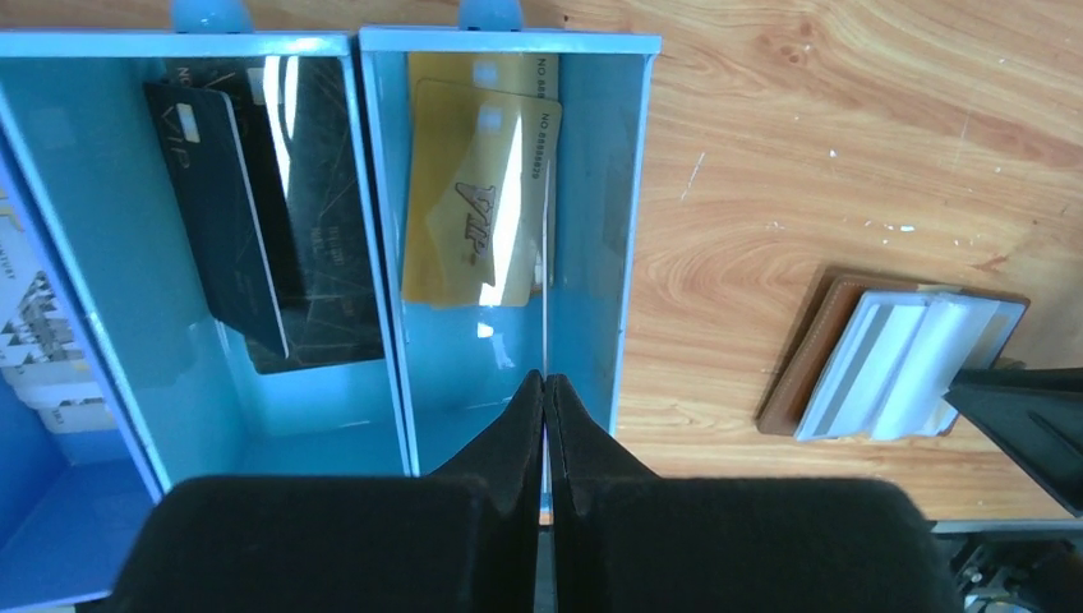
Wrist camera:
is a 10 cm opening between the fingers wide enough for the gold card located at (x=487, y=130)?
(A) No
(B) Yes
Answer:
B
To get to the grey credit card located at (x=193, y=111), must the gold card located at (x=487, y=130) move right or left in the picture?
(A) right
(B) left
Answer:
B
